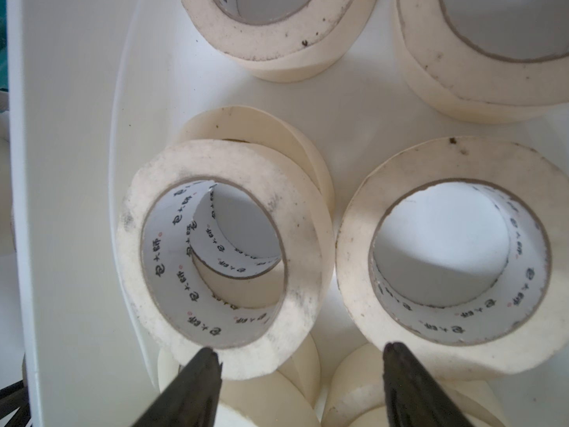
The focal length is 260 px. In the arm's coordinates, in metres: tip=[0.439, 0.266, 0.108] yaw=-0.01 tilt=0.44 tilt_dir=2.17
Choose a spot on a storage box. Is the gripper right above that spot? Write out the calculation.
Storage box: at (69, 227)
Spot straight below the gripper: (309, 328)
Gap right in the image ≈ -0.141 m
Gap up in the image ≈ 0.036 m
Image right, in the arm's axes = (cos(yaw), sin(yaw)) = (cos(-0.01), sin(-0.01)) = (1.000, -0.010)
Image up, in the arm's axes = (-sin(yaw), cos(yaw)) = (0.010, 1.000)
Move = gap right × image right + gap up × image up = -0.141 × (1.000, -0.010) + 0.036 × (0.010, 1.000) = (-0.141, 0.037) m
New position = tip + move = (0.439, 0.266) + (-0.141, 0.037) = (0.298, 0.303) m
Distance to move = √((-0.141)² + 0.037²) = 0.146 m
Lined up (within 0.02 m)? 0.146 ≥ 0.02, so no
